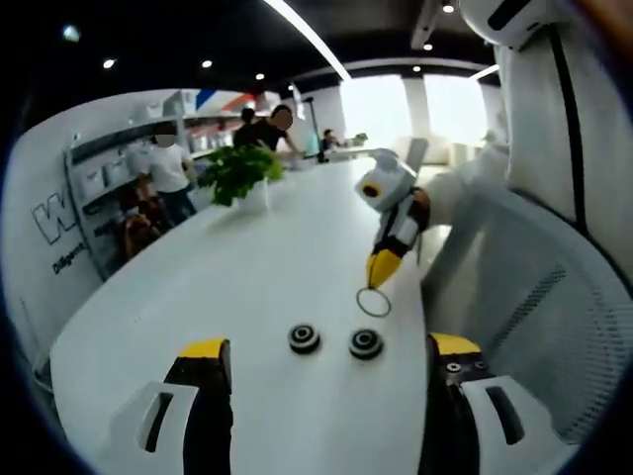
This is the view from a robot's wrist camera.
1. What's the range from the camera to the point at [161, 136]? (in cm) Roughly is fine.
It's 134cm away.
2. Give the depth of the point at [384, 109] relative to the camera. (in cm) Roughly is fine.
405cm or so.
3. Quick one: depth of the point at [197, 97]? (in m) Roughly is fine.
Around 2.27m.
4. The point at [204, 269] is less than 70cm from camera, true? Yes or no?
yes
